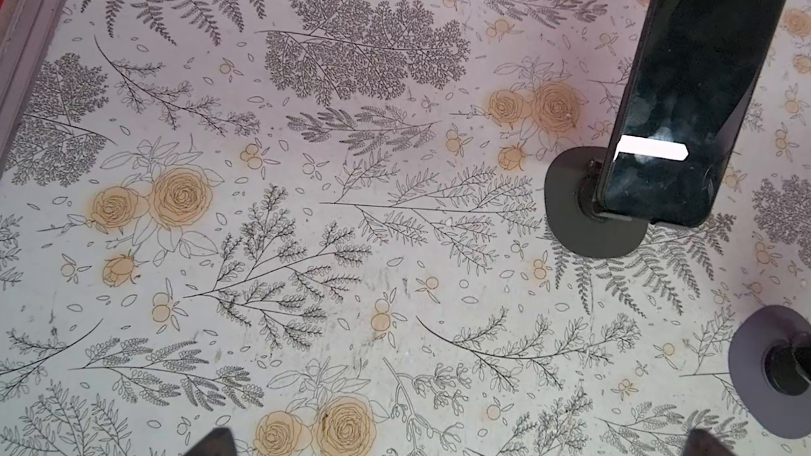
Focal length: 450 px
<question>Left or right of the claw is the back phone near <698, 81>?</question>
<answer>right</answer>
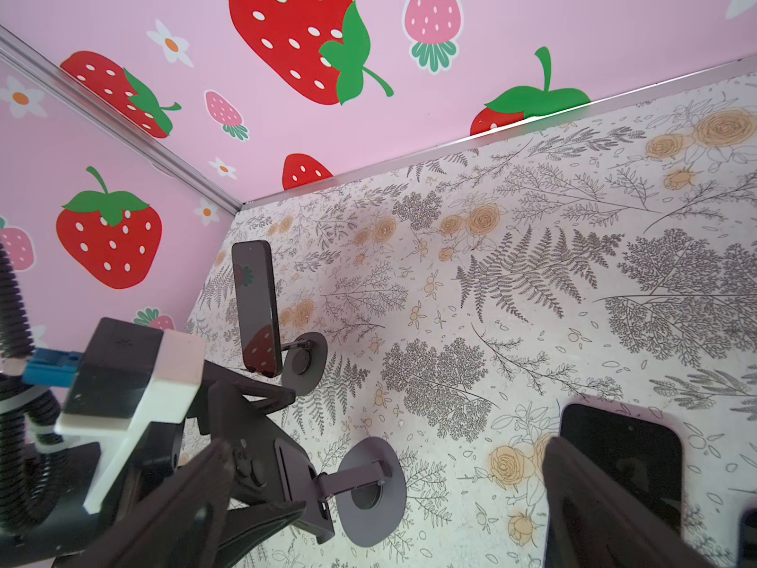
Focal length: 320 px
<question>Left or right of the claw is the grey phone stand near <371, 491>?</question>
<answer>left</answer>
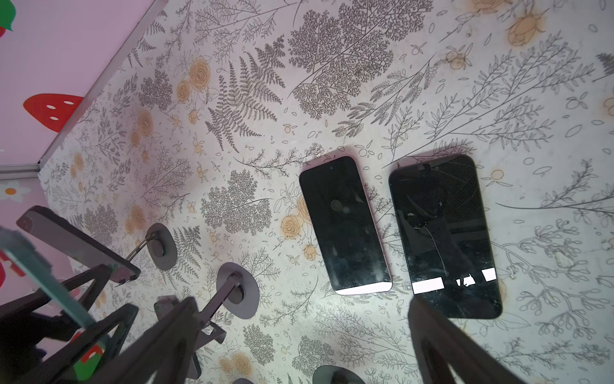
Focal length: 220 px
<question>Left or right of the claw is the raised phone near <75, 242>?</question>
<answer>left</answer>
